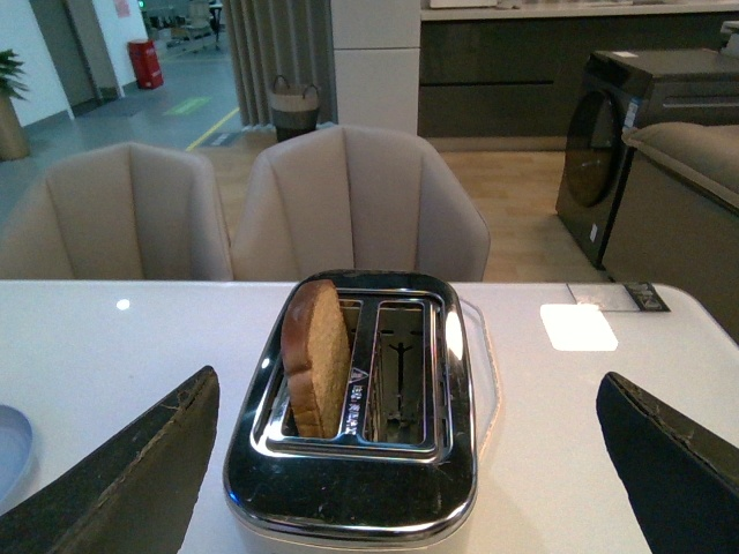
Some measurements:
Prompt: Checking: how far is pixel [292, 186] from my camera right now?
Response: 33.9in

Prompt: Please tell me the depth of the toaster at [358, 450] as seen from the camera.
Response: 10.5in

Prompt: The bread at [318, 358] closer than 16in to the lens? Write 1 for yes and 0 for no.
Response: 1

